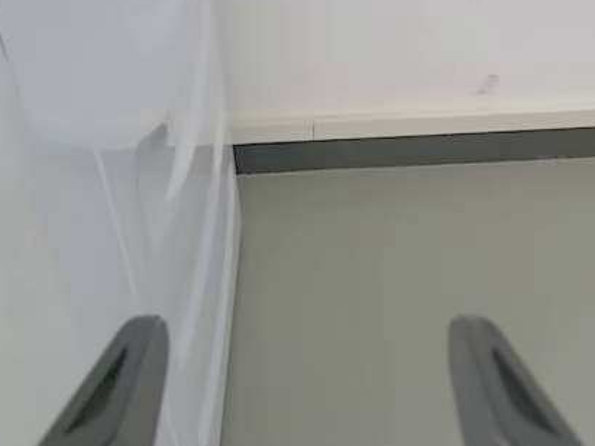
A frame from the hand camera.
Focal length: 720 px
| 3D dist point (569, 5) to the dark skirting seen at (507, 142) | 175 millimetres |
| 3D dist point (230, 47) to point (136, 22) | 486 millimetres |
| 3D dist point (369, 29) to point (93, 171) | 617 millimetres |
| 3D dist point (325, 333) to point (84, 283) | 453 millimetres |
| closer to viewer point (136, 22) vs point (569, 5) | point (136, 22) |
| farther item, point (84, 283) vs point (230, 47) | point (230, 47) |
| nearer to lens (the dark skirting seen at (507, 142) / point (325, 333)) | point (325, 333) |
